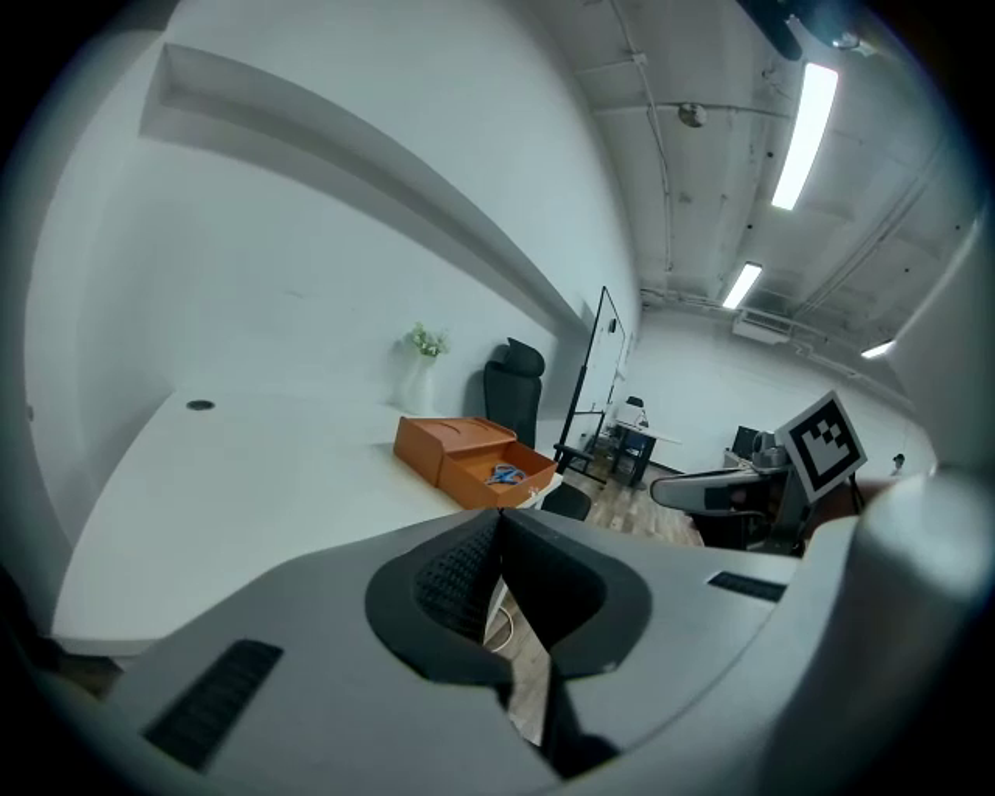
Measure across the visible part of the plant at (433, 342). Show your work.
Physical size ≈ 14.0 cm
Edge pixels: (411, 334), (449, 349)
Size in the image = √((449 − 411)² + (349 − 334)²) = 41 px
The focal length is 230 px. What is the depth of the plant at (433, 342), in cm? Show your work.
Depth = focal length × physical size ÷ size in the image = 230 × 14.0 ÷ 41 = 78.5 cm
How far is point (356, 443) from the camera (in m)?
0.46
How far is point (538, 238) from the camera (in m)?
1.00
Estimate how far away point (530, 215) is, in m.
0.91
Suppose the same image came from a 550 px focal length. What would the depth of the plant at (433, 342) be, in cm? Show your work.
Depth = focal length × physical size ÷ size in the image = 550 × 14.0 ÷ 41 = 187.8 cm
